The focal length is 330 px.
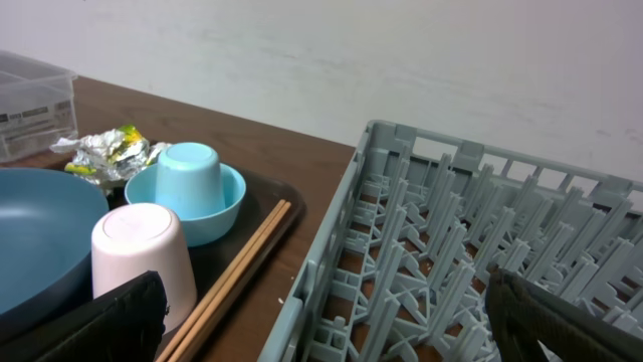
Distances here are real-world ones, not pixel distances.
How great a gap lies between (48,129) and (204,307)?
0.364 metres

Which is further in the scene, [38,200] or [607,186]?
[607,186]

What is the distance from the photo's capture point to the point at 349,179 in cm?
30.5

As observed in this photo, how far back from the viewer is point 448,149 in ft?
1.873

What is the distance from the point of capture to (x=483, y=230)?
1.380 feet

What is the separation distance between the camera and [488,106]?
530 millimetres

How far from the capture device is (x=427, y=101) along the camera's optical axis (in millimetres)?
554

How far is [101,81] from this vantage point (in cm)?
72.6

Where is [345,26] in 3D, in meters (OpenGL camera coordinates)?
(0.044, 0.255, -0.542)

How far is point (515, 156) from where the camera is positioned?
0.429m

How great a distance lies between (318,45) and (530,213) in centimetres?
41.6

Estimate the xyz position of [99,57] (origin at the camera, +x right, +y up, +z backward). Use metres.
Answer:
(-0.479, 0.267, -0.708)

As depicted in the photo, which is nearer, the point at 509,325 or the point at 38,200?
the point at 509,325

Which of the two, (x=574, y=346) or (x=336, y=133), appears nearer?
(x=574, y=346)

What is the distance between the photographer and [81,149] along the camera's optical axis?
0.388m

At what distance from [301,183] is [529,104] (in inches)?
15.02

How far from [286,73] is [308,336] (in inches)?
19.13

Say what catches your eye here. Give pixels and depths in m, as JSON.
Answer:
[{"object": "dishwasher rack", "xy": [453, 250], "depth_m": 0.304}]
